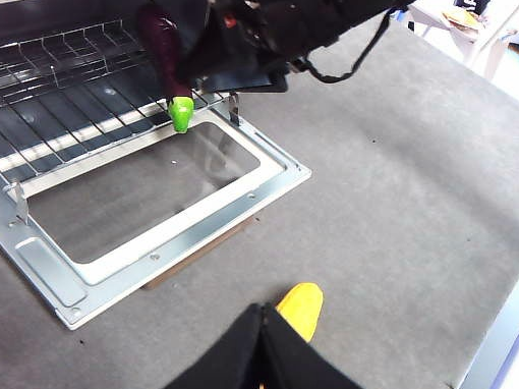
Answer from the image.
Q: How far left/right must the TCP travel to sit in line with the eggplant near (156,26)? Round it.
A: It's 10 centimetres to the left.
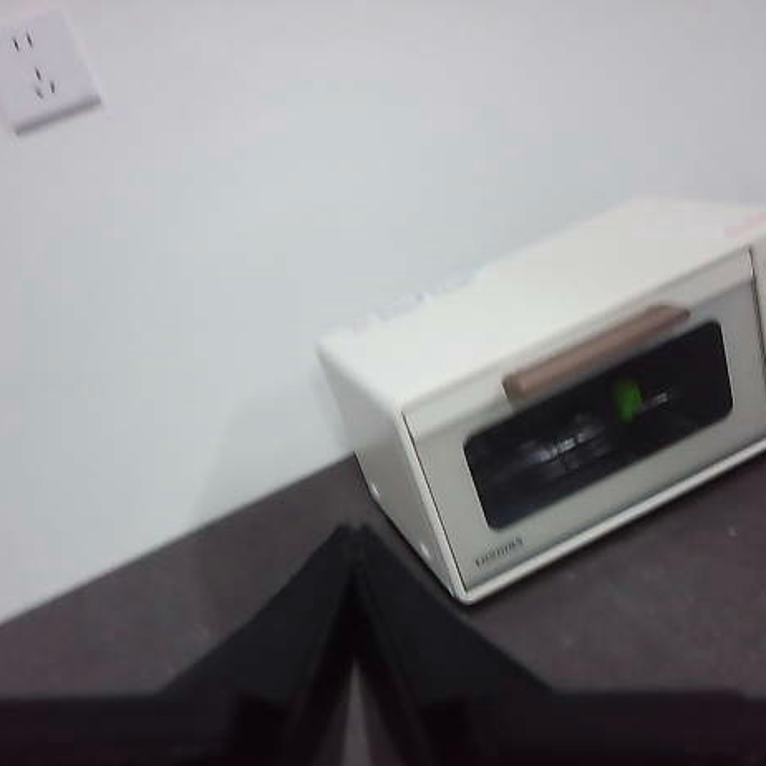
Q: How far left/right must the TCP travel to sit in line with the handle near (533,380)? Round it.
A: It's 12 centimetres to the right.
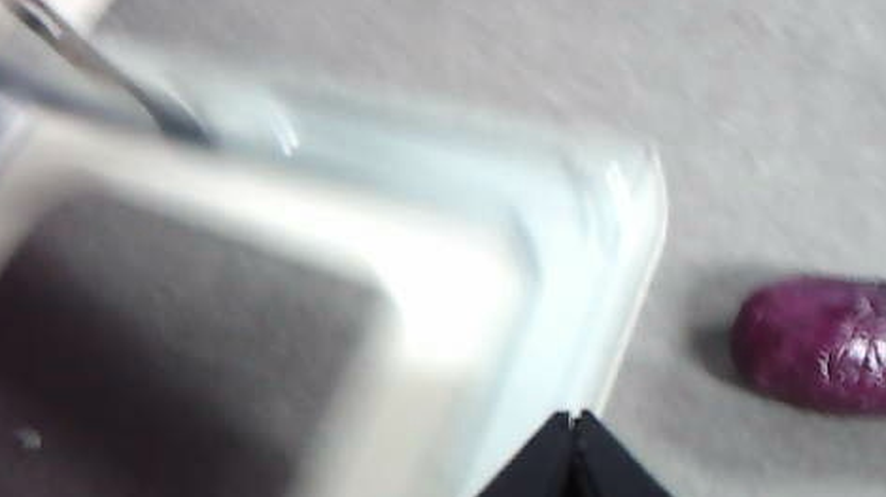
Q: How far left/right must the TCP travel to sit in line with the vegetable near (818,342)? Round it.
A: It's 7 centimetres to the right.
